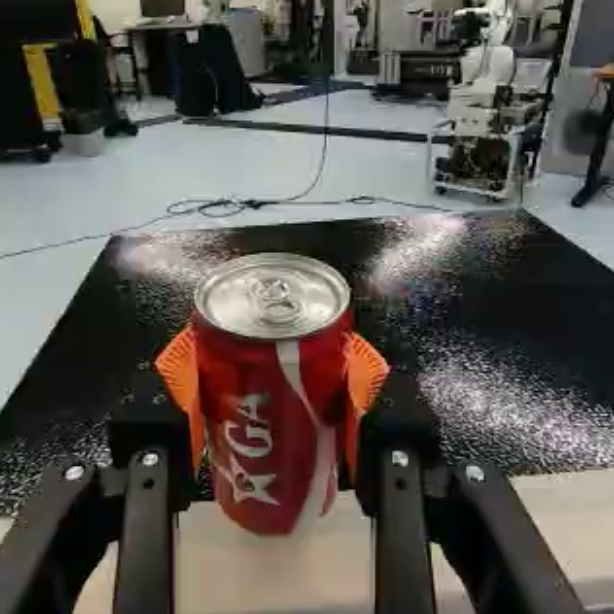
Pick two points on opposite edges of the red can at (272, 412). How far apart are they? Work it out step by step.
Actual span ≈ 11.3 cm
Edge pixels: (272, 253), (272, 533)
Span in pixels = 533 − 253 = 280 px
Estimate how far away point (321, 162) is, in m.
3.613
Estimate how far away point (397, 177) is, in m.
3.199
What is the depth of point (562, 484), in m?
0.224
